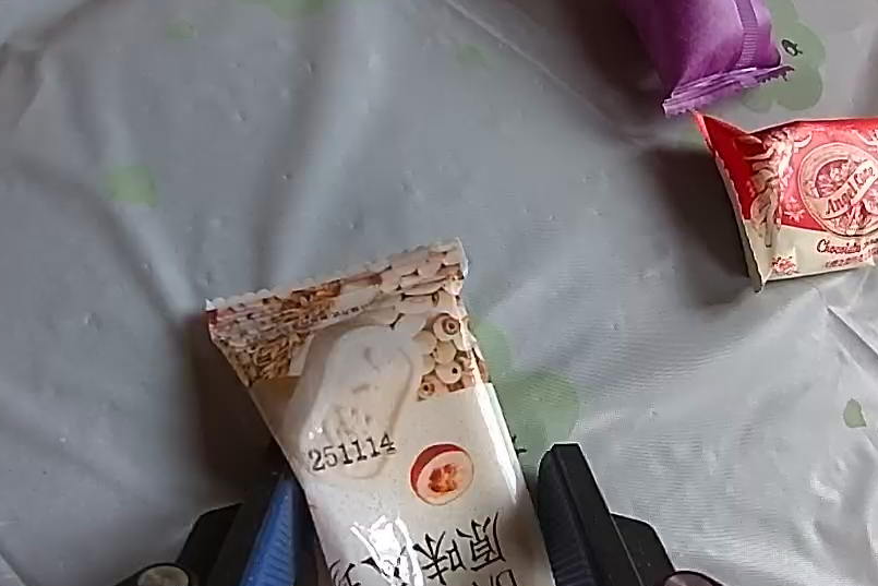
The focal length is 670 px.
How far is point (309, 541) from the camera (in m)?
0.109
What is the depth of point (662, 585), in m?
0.077
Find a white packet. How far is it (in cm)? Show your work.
Position in the image: (383, 426)
Edge pixels: (310, 516), (517, 461)
Size in the image = √((517 − 310)² + (516 − 461)²) = 214 px
True size ≈ 3.6 cm
Depth = focal length × true size / size in the image = 670 × 3.6 / 214 = 11.3 cm
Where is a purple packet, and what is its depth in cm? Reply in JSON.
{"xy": [678, 0], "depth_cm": 15.0}
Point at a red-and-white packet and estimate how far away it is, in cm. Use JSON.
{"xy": [820, 198], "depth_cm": 14.4}
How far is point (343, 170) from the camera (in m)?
0.145
